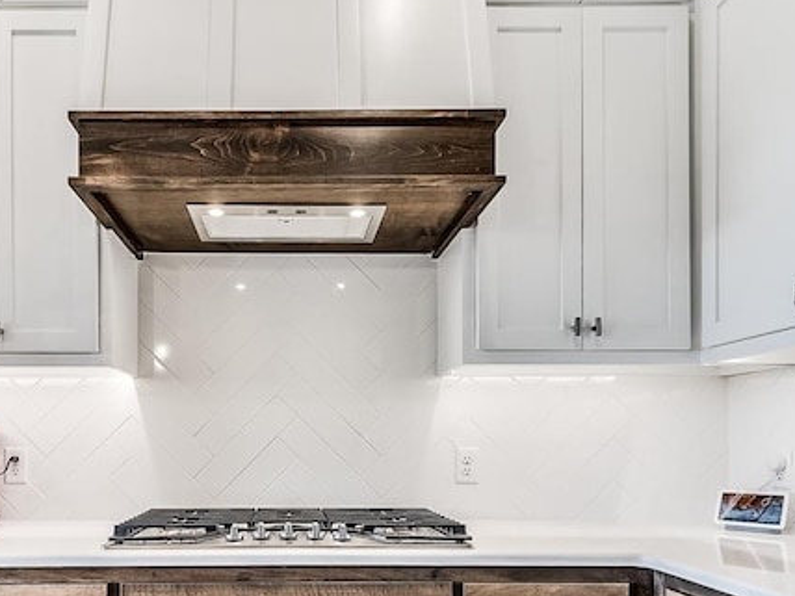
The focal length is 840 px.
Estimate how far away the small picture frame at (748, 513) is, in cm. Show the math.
Endpoints: (716, 509), (788, 511)
Physical span ≈ 18.4 cm
Span in the image = √((788 - 716)² + (511 - 509)²) = 72 px
Depth = focal length · physical span / span in the image = 840 · 18.4 / 72 = 214.7 cm
